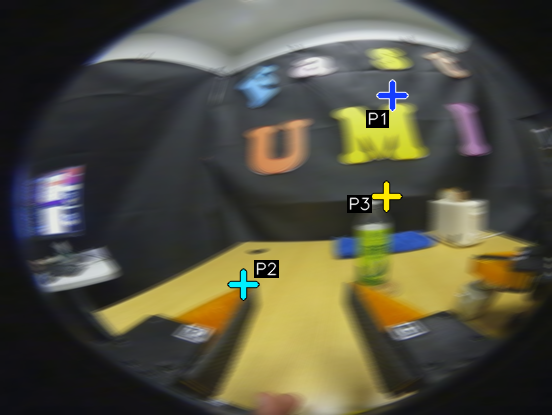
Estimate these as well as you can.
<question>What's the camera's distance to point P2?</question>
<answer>38 cm.</answer>
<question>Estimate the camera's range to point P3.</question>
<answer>57 cm.</answer>
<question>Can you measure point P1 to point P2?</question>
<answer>96 cm.</answer>
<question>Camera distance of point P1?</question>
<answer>54 cm.</answer>
